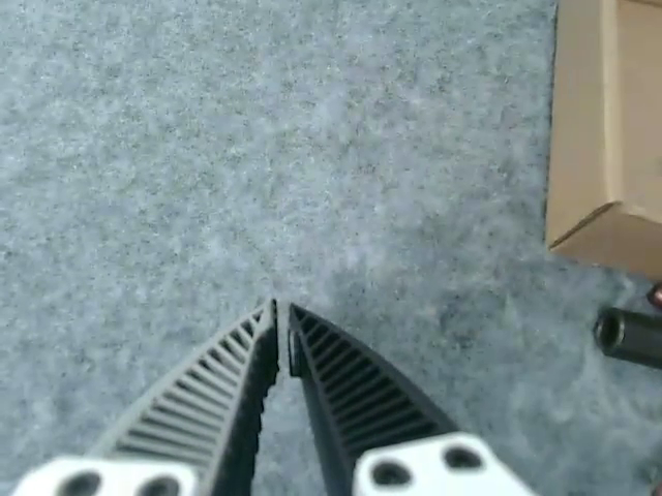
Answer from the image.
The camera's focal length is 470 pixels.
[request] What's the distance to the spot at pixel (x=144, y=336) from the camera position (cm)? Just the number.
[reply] 16.2
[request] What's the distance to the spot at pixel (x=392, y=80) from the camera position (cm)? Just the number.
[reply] 19.6
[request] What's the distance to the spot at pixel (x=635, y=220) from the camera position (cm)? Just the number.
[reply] 13.9
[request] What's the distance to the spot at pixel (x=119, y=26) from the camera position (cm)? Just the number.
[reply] 20.9
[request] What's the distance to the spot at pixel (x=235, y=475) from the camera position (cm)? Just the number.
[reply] 8.1
